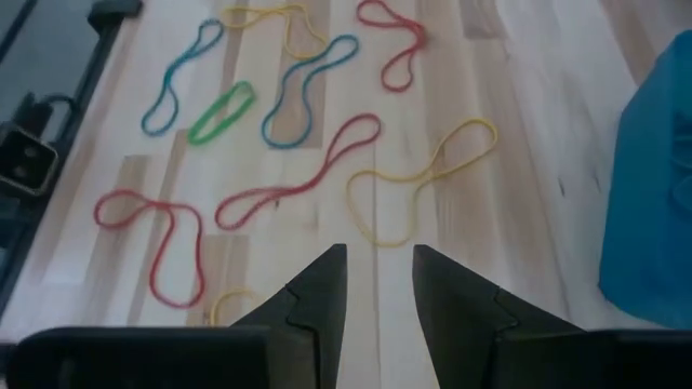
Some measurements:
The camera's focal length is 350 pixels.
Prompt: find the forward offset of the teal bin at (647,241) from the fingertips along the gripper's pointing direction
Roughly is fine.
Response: 0.07 m

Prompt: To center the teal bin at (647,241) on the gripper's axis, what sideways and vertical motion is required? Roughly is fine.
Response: right: 0.15 m, then down: 0.03 m

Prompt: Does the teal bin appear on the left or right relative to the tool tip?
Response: right

